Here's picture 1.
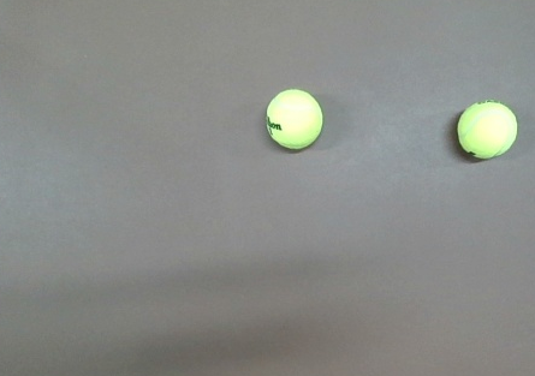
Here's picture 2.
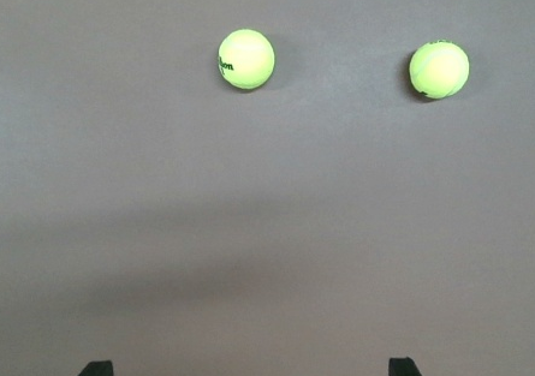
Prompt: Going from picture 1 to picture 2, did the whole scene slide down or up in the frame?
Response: Up.

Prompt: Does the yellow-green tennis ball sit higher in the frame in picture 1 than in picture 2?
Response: No.

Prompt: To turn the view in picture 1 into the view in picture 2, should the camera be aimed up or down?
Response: Down.

